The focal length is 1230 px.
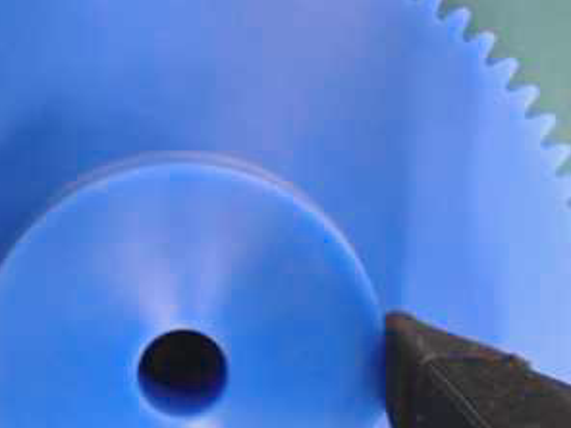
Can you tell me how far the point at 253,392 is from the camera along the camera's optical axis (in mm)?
150

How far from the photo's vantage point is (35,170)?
0.512ft

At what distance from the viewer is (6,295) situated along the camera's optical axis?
0.145 m

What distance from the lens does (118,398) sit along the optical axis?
0.483 ft

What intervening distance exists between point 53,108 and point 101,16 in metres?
0.013

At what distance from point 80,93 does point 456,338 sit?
5.6 centimetres

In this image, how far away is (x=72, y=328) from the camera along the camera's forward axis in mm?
146

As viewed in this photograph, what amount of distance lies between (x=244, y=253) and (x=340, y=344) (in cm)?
1.7

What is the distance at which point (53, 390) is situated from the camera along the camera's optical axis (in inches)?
5.77

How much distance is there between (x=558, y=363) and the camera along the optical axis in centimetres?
17.0

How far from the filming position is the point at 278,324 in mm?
149

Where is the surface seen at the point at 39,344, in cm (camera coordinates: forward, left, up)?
(14.6, 3.0, -1.6)

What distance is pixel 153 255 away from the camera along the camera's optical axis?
145 millimetres

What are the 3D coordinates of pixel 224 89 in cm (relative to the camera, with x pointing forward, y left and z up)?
(15.8, 0.8, 1.6)

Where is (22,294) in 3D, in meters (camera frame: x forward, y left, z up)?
(0.145, 0.031, -0.009)

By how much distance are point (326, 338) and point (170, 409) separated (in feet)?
0.070
